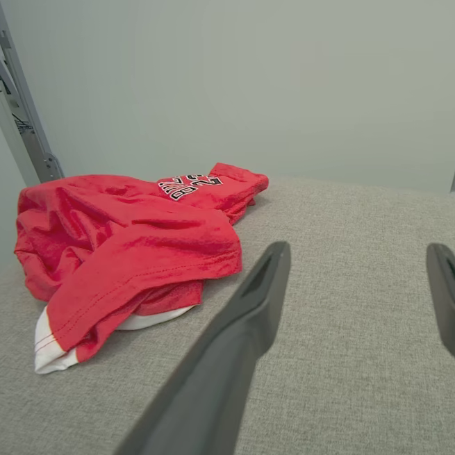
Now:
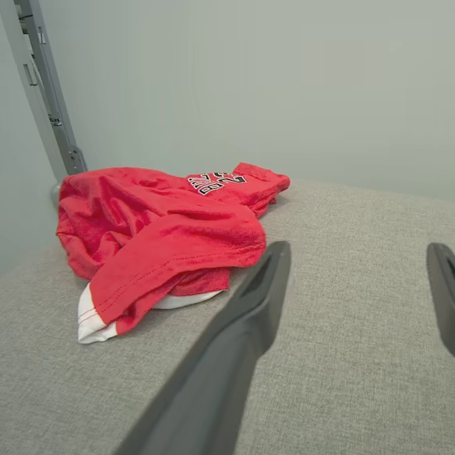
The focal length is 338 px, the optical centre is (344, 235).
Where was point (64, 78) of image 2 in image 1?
[34, 83]
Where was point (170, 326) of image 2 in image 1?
[137, 348]
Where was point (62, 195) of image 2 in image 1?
[21, 209]
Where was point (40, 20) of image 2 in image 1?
[4, 24]
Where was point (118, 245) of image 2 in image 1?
[78, 261]
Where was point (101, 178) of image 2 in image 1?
[58, 189]
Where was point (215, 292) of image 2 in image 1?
[186, 308]
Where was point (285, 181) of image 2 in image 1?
[263, 181]
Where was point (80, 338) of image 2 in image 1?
[38, 368]
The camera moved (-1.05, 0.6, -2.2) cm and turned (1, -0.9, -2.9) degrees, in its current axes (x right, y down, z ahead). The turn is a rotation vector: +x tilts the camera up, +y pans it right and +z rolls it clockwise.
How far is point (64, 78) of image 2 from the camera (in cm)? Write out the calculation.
Match in image 1: (34, 83)
Lens distortion: too large to triangulate
Depth by eye ≈ 75.9 cm
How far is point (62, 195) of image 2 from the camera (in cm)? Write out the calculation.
Match in image 1: (21, 209)
Lens distortion: too large to triangulate
Depth by eye ≈ 31.4 cm
